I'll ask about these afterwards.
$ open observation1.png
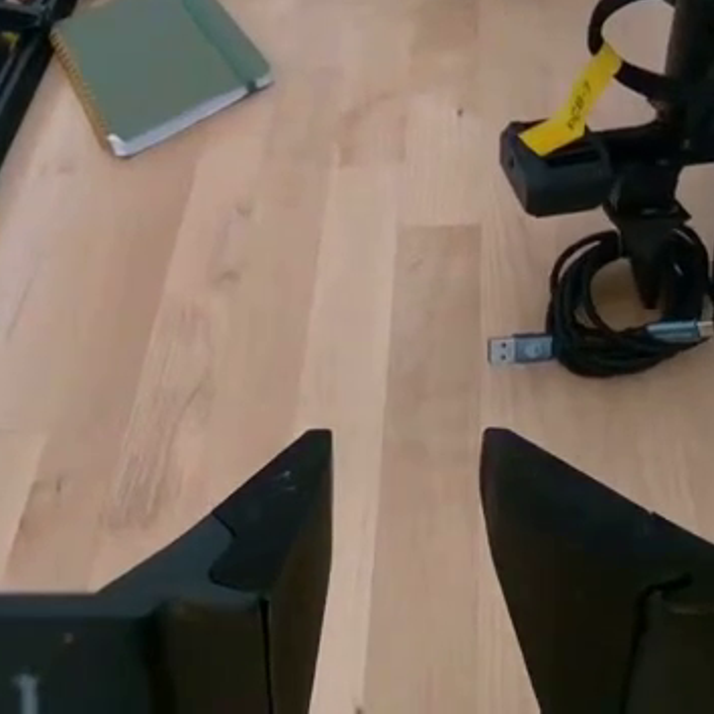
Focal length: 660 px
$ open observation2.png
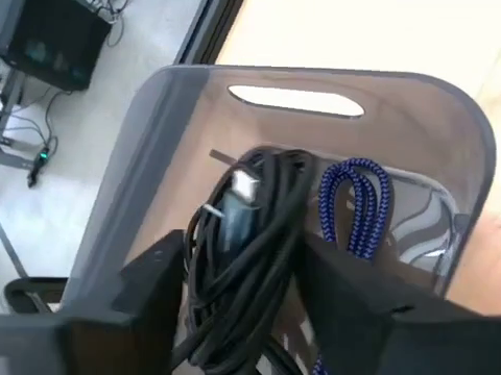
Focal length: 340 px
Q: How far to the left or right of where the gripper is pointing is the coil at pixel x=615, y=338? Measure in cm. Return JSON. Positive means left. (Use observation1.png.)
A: {"left_cm": -11.8}
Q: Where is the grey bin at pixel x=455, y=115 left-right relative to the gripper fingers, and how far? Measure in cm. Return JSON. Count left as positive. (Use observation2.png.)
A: {"left_cm": -10.2}
